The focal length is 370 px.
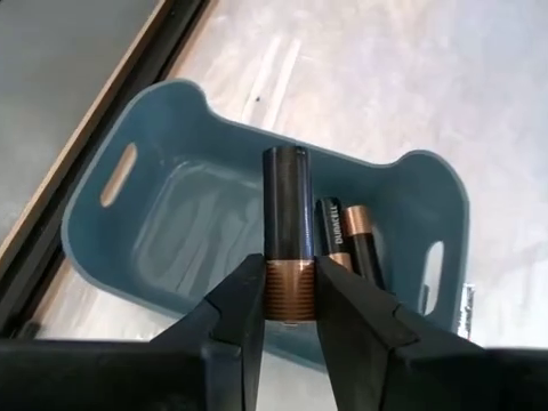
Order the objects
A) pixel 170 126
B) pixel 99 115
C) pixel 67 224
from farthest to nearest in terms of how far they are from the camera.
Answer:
1. pixel 99 115
2. pixel 170 126
3. pixel 67 224

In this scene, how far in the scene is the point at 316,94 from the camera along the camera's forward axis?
247mm

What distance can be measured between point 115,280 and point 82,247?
2.7 cm

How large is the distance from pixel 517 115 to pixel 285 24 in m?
0.169

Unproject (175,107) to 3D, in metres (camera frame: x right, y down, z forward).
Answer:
(-0.048, -0.047, 0.176)

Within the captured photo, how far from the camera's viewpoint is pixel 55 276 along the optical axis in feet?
0.591

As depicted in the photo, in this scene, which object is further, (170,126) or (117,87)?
(117,87)

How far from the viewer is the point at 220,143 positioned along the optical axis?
19.7 centimetres

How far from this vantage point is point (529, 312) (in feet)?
0.659

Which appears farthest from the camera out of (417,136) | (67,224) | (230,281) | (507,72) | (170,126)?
(507,72)

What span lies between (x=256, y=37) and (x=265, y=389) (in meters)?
0.226

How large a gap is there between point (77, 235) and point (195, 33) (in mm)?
179

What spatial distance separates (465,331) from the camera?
0.627 ft

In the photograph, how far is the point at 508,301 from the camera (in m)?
0.202

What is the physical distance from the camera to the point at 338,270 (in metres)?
0.094

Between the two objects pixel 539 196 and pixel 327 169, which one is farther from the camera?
pixel 539 196

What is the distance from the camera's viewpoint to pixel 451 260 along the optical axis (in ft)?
0.490

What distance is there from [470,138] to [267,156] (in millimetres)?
194

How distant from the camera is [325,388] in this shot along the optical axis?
0.174m

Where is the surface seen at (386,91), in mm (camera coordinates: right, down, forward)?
(74, -76, 254)

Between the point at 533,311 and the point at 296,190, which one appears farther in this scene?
the point at 533,311

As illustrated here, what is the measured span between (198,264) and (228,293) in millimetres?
112

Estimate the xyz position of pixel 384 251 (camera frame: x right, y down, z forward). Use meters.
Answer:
(0.056, 0.024, 0.193)
